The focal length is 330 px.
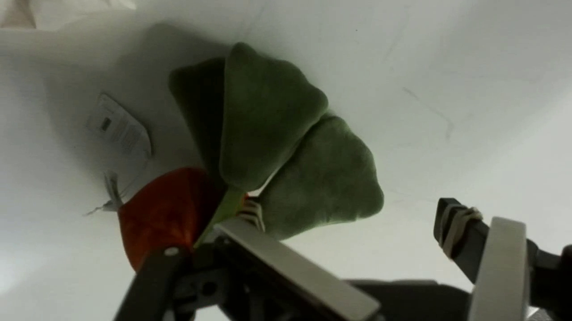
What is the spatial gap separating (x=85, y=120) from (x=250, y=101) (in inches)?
6.02

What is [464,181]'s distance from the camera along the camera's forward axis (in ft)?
0.668

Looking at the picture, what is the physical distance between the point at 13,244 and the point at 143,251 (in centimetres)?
23.6

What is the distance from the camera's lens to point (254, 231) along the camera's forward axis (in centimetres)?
12.2

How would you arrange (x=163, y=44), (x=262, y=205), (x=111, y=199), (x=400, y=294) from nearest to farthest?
1. (x=400, y=294)
2. (x=262, y=205)
3. (x=163, y=44)
4. (x=111, y=199)

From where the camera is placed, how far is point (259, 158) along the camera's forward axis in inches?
6.68

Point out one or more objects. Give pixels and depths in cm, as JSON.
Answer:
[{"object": "white tag", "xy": [121, 125], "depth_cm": 24.1}]

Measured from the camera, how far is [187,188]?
181 millimetres

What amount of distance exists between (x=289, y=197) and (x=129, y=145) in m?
0.143

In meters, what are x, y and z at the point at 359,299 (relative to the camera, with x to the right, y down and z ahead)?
(0.016, 0.032, 0.075)

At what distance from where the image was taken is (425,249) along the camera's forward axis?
0.223 meters

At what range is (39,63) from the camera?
0.241m

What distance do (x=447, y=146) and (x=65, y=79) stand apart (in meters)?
0.268

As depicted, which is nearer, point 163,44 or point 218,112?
point 218,112

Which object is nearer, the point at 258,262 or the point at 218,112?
the point at 258,262

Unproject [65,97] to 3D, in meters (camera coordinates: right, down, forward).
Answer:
(-0.167, -0.048, 0.246)

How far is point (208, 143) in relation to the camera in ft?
0.615

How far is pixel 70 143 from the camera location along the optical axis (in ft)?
0.845
